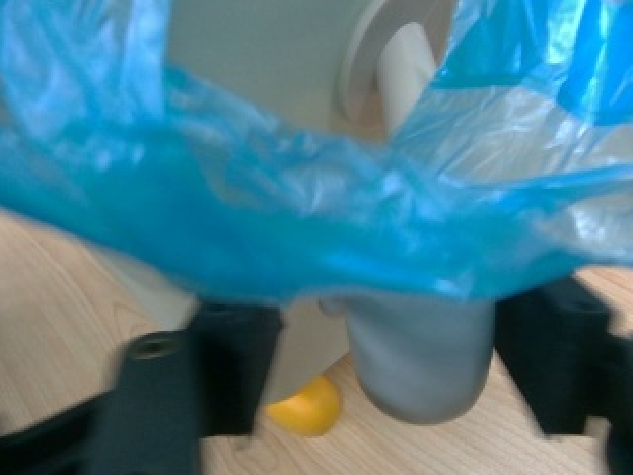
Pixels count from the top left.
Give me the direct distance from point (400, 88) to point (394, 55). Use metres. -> Best guess: 0.007 m.
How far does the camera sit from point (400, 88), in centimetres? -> Somewhere near 8.9 cm.
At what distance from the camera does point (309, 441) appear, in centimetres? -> 24.1 cm, roughly.
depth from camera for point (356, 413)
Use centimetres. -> The depth is 24.7 cm.
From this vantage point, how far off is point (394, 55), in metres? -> Somewhere near 0.090 m.
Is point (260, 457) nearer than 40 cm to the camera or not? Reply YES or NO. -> YES.
